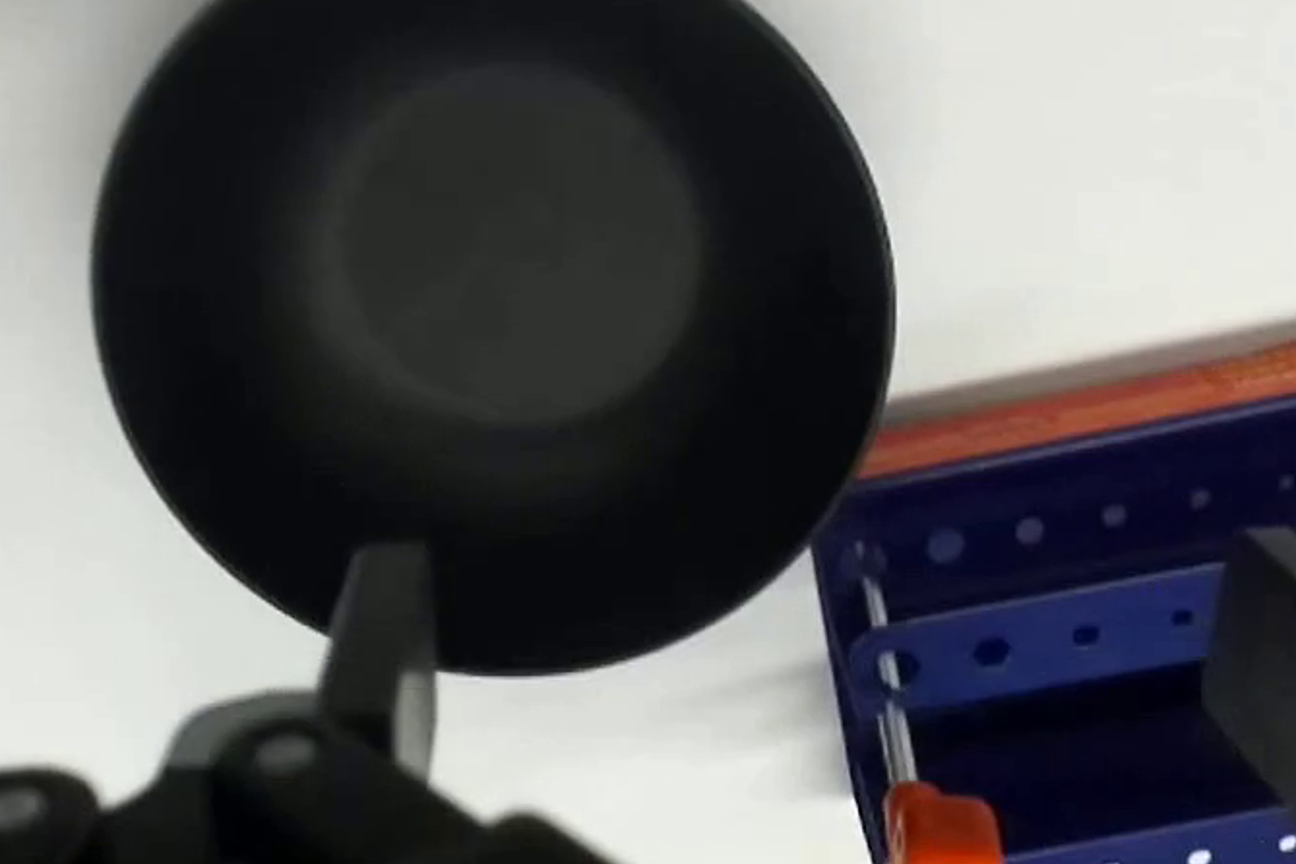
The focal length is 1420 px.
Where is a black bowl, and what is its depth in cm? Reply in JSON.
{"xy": [506, 241], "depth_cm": 37.4}
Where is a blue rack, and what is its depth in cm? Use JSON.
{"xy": [1097, 628], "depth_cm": 36.0}
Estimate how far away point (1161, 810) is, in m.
0.379
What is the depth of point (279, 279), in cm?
37.0
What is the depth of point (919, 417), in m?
0.400
